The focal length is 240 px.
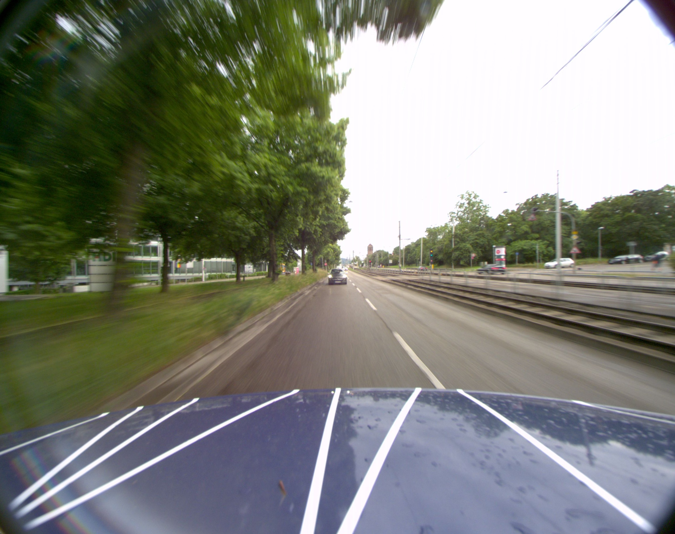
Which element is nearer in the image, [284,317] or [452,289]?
[284,317]

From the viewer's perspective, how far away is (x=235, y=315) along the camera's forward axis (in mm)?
5113

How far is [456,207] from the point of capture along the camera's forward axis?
6479 centimetres

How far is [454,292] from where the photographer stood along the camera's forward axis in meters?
13.1

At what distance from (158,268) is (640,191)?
98.7 metres

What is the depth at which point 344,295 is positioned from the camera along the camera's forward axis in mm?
13699

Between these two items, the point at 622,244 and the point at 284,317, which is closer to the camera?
the point at 284,317

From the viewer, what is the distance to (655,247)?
42.7 m

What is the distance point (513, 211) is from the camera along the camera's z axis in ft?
166

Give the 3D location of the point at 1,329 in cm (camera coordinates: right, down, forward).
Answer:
(-893, 159, 627)

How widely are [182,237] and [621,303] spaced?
2008cm

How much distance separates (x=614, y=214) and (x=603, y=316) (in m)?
60.3

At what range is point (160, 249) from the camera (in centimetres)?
5999

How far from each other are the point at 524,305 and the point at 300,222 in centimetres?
1361

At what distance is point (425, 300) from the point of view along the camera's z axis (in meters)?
10.2

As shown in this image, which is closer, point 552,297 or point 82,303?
point 552,297

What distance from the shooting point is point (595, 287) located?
12293 millimetres

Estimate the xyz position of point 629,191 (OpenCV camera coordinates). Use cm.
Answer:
(5519, -1487, 4499)

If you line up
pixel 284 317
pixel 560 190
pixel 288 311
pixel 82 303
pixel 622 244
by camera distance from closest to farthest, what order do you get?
1. pixel 284 317
2. pixel 288 311
3. pixel 82 303
4. pixel 560 190
5. pixel 622 244

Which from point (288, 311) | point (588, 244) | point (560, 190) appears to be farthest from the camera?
point (588, 244)

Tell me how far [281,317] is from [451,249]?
169 ft

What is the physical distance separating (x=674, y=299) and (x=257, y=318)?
1381cm

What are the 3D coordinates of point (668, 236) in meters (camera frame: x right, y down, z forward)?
(54.76, -5.58, 39.41)
